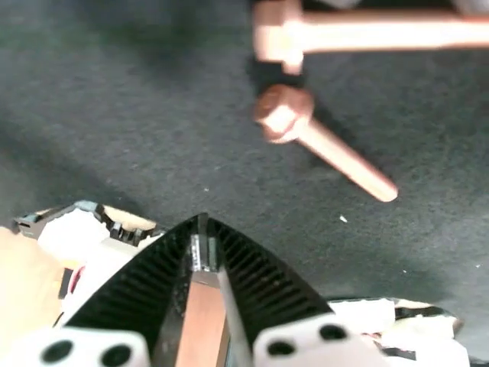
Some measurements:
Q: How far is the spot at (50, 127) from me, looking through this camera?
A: approx. 163 millimetres
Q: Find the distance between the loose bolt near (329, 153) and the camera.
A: approx. 122 millimetres
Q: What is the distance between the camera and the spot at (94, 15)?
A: approx. 111 millimetres
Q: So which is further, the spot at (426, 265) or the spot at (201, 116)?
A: the spot at (426, 265)
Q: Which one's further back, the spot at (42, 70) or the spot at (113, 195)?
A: the spot at (113, 195)
